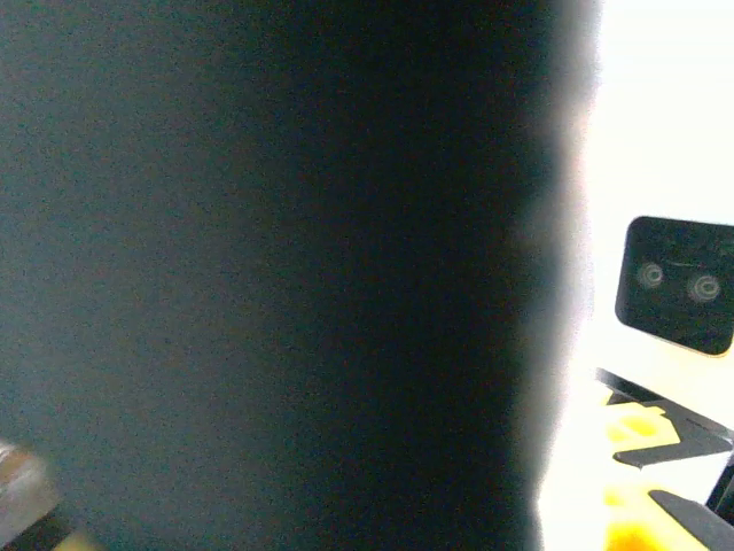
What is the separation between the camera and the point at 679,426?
0.399ft

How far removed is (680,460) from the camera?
0.104 meters

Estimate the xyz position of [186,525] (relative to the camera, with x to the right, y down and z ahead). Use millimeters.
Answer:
(-24, 32, 58)

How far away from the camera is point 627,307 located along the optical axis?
0.525 feet

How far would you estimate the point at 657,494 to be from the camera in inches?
2.42

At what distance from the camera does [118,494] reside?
2.39 inches

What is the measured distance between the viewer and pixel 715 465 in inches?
4.27

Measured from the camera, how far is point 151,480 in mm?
60

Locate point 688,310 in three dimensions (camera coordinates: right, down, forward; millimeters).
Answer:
(103, 11, 145)

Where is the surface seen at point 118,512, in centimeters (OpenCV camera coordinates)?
(-3.4, 3.2, 6.0)

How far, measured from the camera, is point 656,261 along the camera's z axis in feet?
0.497

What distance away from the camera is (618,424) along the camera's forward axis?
4.71 inches
